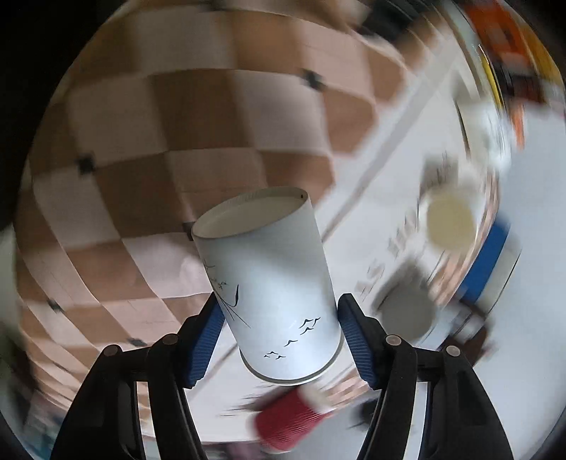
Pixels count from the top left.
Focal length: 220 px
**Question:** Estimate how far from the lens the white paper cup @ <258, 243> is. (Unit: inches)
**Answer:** 3 in.

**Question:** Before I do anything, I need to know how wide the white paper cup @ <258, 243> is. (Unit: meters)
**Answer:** 0.05 m.

